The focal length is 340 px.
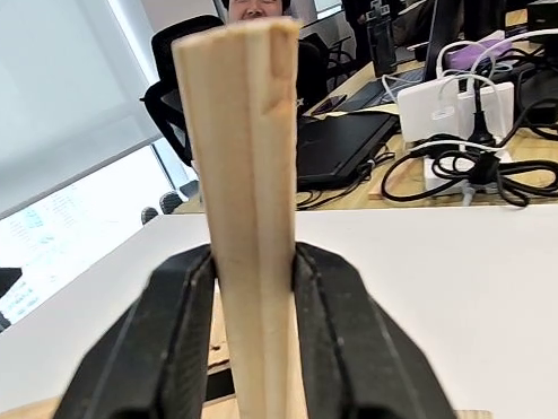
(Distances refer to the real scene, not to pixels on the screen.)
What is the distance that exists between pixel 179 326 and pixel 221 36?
2.25 inches

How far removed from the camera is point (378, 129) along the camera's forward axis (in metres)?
0.682

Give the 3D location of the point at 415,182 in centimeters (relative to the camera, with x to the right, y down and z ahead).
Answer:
(18.7, -3.6, 49.4)

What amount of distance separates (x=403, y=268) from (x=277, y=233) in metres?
0.282

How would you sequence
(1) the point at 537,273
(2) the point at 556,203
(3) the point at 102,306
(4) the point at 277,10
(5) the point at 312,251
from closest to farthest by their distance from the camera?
(5) the point at 312,251
(1) the point at 537,273
(2) the point at 556,203
(3) the point at 102,306
(4) the point at 277,10

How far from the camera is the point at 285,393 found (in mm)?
113

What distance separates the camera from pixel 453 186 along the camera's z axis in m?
0.429

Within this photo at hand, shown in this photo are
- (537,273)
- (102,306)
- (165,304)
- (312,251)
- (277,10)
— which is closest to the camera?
(165,304)

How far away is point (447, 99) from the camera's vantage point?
49.9 cm

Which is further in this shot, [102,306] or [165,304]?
[102,306]

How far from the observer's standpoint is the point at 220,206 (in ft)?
0.273

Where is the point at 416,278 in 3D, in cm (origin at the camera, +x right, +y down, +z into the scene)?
(12.5, 6.4, 32.1)

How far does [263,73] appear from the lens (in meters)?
0.072

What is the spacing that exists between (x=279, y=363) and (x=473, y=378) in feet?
0.605

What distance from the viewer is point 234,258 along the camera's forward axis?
0.089m

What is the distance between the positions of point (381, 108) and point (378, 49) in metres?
0.526

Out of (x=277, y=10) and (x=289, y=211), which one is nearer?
(x=289, y=211)

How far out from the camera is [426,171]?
1.504ft

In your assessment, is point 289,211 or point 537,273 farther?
point 537,273

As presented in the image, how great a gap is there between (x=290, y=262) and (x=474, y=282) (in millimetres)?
263

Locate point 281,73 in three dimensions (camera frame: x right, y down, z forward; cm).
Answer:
(0.0, -2.8, 7.4)

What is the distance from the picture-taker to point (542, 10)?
0.906 meters
